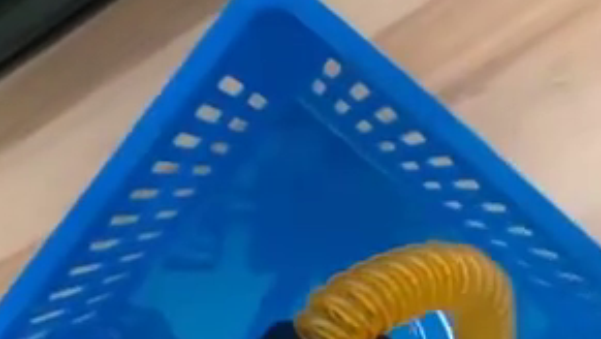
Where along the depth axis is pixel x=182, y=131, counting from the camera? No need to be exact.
12 centimeters
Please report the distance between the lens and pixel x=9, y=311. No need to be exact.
12 centimeters
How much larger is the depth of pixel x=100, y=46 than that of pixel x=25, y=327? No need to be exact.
4 centimeters
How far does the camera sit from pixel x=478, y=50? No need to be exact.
17 centimeters
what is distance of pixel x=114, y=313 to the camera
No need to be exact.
17 centimeters
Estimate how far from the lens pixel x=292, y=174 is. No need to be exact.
17 centimeters
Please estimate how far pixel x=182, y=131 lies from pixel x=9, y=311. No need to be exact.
5 centimeters
